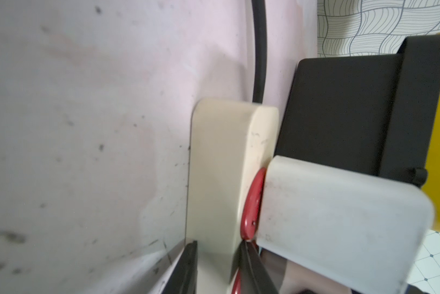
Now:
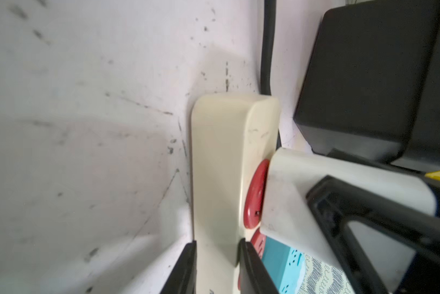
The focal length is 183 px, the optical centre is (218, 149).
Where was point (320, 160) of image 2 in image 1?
moved
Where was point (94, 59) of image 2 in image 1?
[72, 253]
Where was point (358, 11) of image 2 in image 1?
[328, 65]
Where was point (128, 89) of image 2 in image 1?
[109, 252]
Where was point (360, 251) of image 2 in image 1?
out of view
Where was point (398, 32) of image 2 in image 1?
[362, 92]
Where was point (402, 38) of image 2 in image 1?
[366, 98]
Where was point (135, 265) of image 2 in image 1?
out of view
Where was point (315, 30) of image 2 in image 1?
[291, 77]
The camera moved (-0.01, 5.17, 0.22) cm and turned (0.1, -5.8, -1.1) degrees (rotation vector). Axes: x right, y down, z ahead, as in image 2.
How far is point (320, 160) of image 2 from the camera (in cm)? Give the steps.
Same point in image 1: it moved, so can't triangulate
Depth by eye ≈ 8.6 cm
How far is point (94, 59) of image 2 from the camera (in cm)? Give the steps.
Same point in image 1: (72, 253)
Lens distortion: small, but non-square pixels can throw off triangulation
Depth by eye ≈ 5.3 cm
